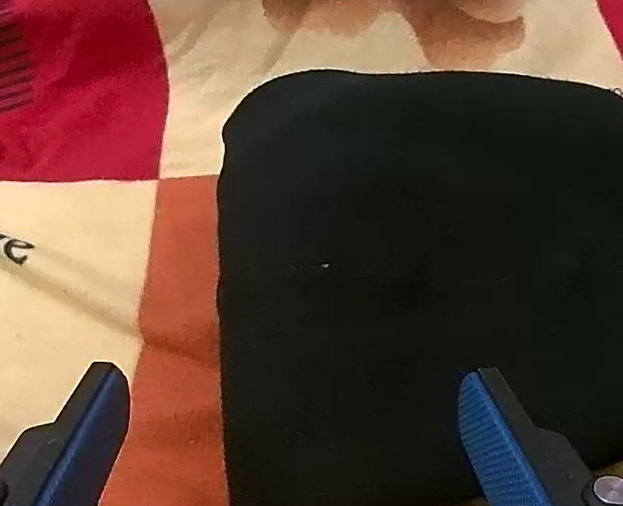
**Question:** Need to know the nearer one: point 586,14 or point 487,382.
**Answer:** That's point 487,382.

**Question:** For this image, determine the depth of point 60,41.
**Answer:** About 284 mm from the camera.

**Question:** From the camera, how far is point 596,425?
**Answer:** Close to 140 mm.

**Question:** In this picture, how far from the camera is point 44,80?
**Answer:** Looks like 287 mm.

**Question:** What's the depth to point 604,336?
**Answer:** 155 mm or so.

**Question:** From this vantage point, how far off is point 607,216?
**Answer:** The camera is 180 mm from point 607,216.

